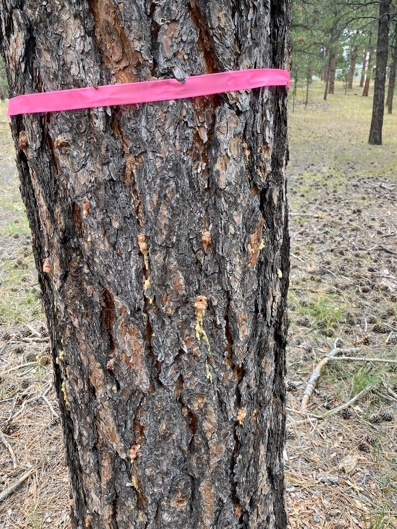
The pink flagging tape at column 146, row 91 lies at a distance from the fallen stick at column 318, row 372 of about 126 cm.
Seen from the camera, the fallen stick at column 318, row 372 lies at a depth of 171 cm.
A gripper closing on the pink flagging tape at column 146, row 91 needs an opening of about 3 cm.
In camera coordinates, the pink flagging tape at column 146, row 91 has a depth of 76 cm.
